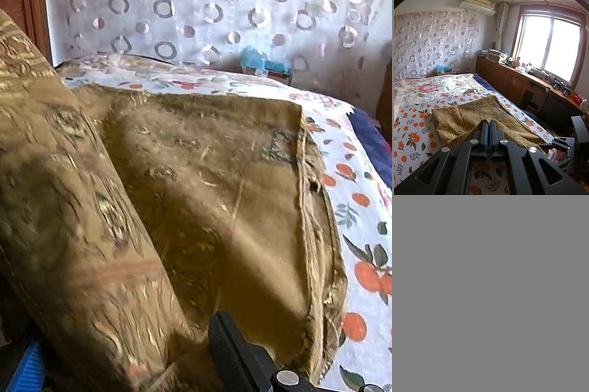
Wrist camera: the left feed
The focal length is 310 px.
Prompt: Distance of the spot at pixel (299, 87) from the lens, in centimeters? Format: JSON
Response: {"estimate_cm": 202.1}

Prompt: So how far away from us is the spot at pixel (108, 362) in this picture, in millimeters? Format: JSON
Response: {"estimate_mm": 85}

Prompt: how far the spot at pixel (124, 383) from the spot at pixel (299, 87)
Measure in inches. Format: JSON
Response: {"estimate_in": 87.7}

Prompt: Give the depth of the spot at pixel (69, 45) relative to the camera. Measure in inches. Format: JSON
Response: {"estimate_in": 83.9}

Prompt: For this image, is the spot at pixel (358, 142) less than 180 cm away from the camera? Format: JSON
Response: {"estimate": true}

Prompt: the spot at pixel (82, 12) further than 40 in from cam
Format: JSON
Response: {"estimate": true}

